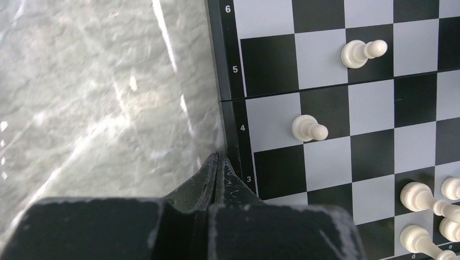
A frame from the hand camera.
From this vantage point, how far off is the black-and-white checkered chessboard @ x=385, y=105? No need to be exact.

15 centimetres

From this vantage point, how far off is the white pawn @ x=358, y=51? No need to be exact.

13 centimetres

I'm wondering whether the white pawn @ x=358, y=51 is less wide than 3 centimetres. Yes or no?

yes

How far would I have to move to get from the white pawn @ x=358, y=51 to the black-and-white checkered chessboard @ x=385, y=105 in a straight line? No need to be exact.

4 centimetres

